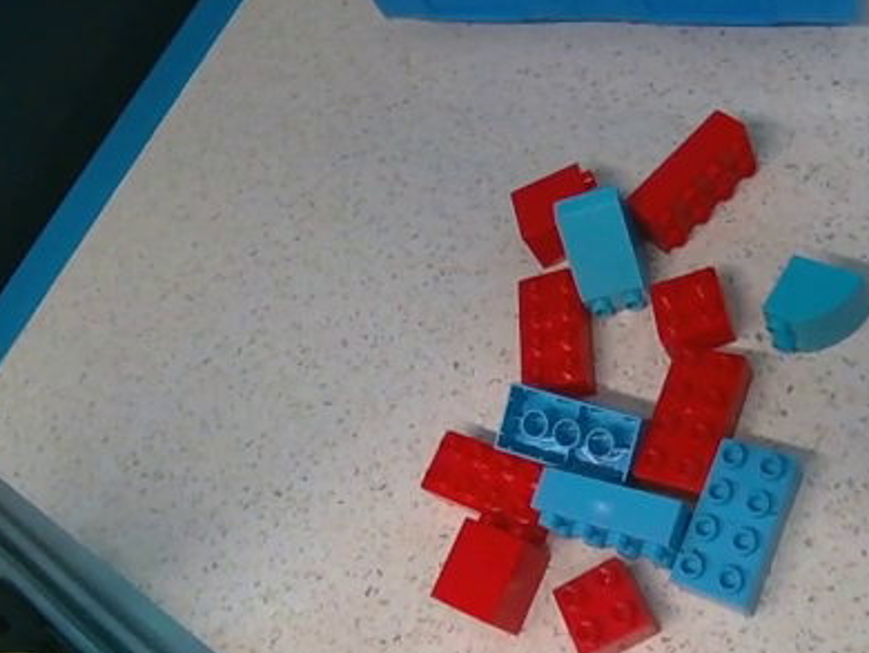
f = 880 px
If you read the image row by row starting at the top edge, which of the red lego at (714, 159) or the light blue lego at (734, 531) comes up first? The red lego.
Cropping slivers off the image's upper edge, which object is lost sooner, the light blue lego at (734, 531) or the red lego at (714, 159)? The red lego.
Looking at a transparency of this image from the side where it reads correctly, is the red lego at (714, 159) to the right or left? Right.
A puck slides from the light blue lego at (734, 531) horizontally toward the right border of the image. Will it go over the image's central vertical line? No.
